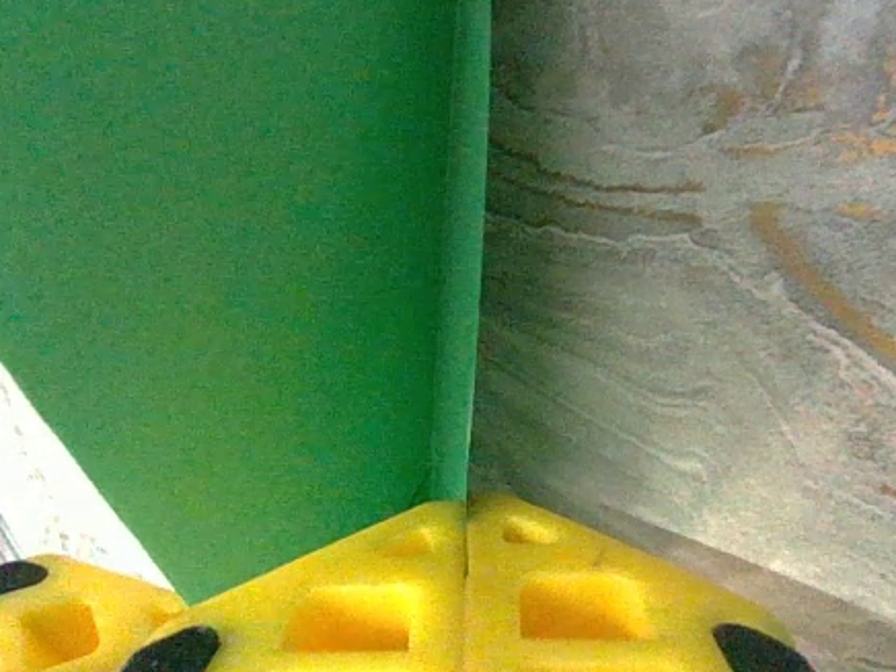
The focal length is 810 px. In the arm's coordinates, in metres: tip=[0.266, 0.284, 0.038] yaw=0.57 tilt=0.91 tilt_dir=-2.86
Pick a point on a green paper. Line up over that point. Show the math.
Green paper: pixel (163, 112)
Where the gripper would land: (594, 476)
Gap right in the image ~ -0.013 m
Gap up in the image ~ 0.051 m
Image right, in the arm's axes = (cos(yaw), sin(yaw)) = (cos(0.57), sin(0.57)) = (0.842, 0.540)
Image up, in the arm's axes = (-sin(yaw), cos(yaw)) = (-0.540, 0.842)
Move = gap right * image right + gap up * image up = -0.013 * (0.842, 0.540) + 0.051 * (-0.540, 0.842) = (-0.038, 0.036) m
Goal = tip + move = (0.266, 0.284) + (-0.038, 0.036) = (0.228, 0.320) m
Length of the move = sqrt((-0.038)**2 + 0.036**2) = 0.052 m
Lined up before moving (within 0.02 m)? 0.052 >= 0.02, so no
